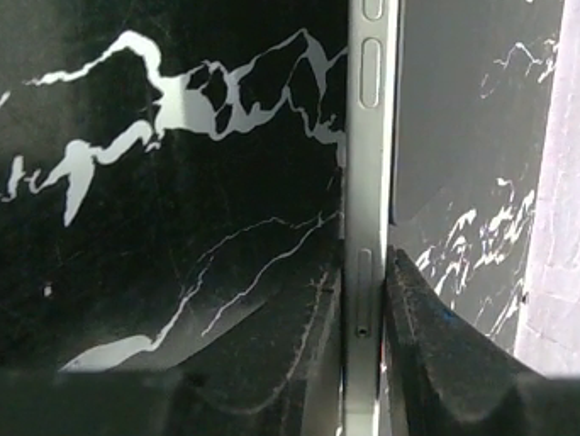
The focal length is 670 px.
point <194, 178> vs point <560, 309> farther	Point <560, 309>.
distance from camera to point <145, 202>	0.126 metres.
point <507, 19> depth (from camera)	0.281 metres.
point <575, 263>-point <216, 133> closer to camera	Point <216, 133>.
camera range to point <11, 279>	0.107 metres.
